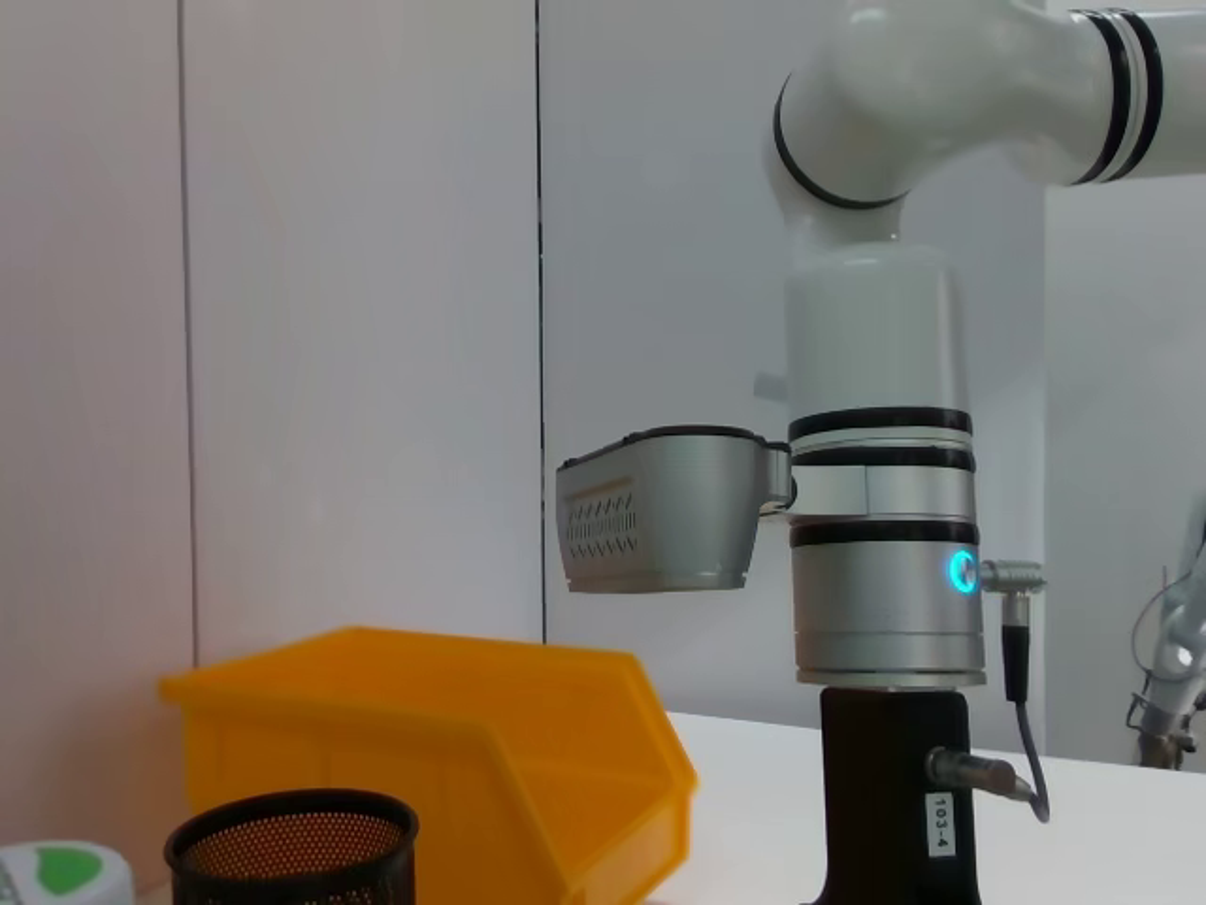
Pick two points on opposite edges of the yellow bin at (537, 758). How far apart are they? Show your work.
Actual size ≈ 23.8 cm
Edges: (185, 748), (692, 793)
Apparent size = √((692 − 185)² + (793 − 748)²) = 509 px
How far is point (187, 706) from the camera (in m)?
0.53
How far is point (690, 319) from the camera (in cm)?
93.4
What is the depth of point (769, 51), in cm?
90.4
